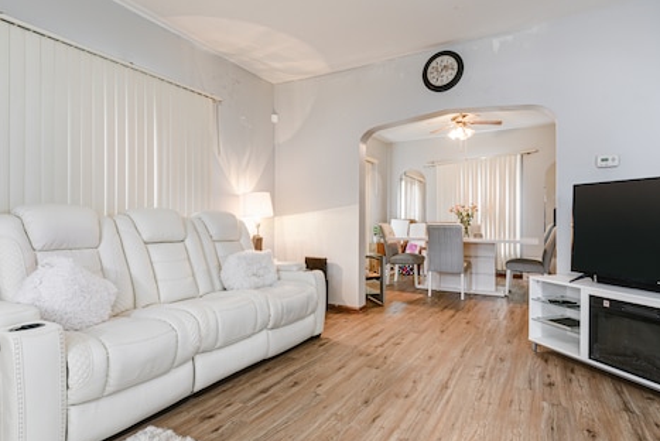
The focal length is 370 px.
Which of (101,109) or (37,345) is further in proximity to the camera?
(101,109)

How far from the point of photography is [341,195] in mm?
4185

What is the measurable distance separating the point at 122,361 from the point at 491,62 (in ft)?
11.9

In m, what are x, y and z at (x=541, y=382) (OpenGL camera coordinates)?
(1.36, -1.04, -2.28)

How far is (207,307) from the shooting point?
7.21ft

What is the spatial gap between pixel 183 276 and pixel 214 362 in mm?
778

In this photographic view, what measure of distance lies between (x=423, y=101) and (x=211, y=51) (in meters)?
2.17

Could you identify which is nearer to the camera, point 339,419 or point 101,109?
point 339,419

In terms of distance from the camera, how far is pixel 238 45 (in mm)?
3610

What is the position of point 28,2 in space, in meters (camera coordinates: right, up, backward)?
(-1.93, 1.40, -2.44)

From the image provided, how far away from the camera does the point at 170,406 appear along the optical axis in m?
2.00

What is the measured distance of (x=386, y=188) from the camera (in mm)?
7616

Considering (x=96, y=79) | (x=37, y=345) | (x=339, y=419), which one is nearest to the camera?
(x=37, y=345)

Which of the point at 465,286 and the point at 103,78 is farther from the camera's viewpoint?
the point at 465,286

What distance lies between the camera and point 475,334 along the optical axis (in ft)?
10.7

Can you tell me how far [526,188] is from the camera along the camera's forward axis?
6.48 metres

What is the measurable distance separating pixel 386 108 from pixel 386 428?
311 centimetres

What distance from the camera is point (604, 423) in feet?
5.92

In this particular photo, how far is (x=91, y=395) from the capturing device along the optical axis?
1556 millimetres

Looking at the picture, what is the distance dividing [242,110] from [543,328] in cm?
358

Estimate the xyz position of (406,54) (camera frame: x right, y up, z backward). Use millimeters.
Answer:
(795, 1705, -3783)

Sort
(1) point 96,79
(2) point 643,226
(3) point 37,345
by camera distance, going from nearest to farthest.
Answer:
(3) point 37,345
(2) point 643,226
(1) point 96,79

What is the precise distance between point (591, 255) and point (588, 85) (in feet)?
4.59
